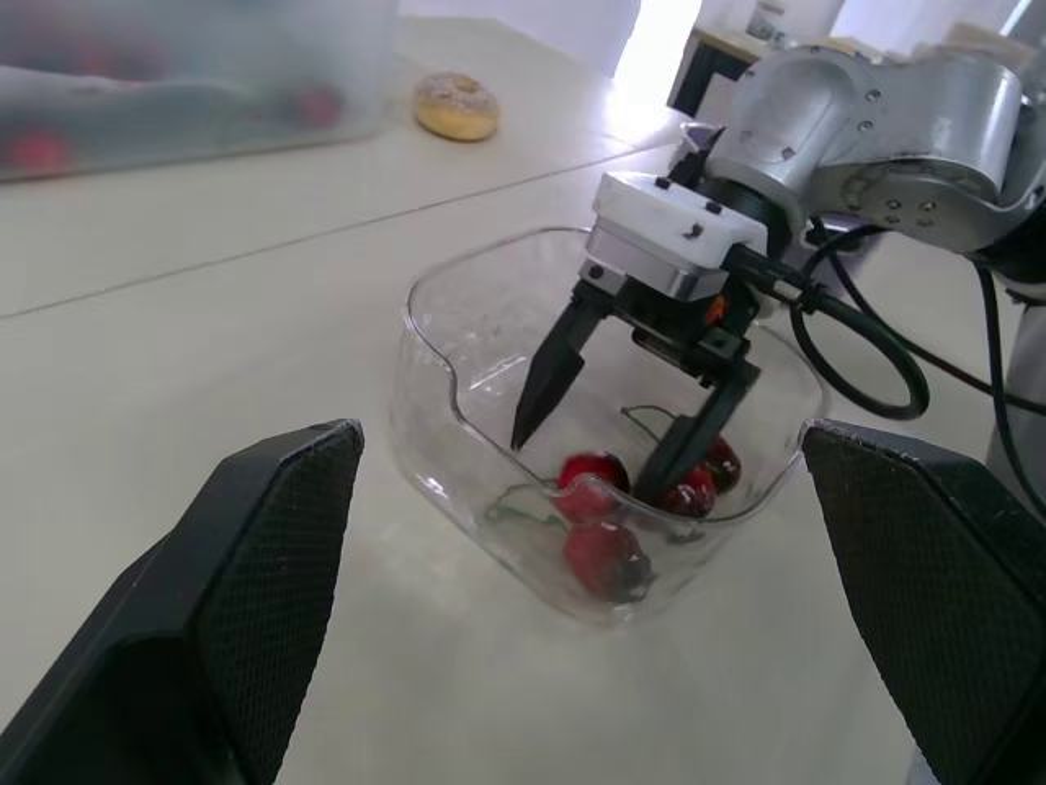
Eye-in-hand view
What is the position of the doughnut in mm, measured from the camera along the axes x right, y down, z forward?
[-58, -242, 541]
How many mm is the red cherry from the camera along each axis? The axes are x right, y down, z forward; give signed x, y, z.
[28, 56, 222]
